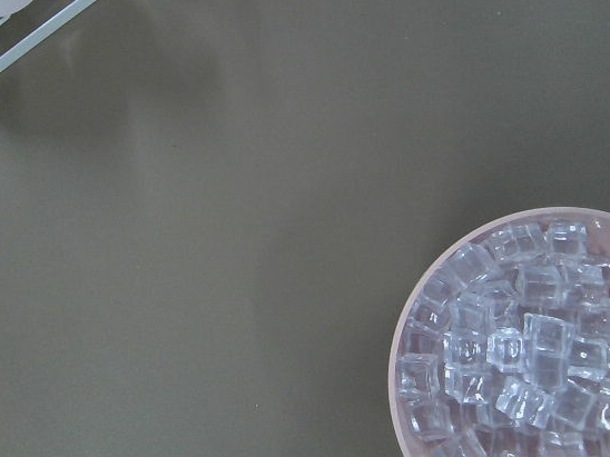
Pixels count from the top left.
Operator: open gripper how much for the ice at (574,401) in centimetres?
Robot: About 2.2 centimeters, judging by the image.
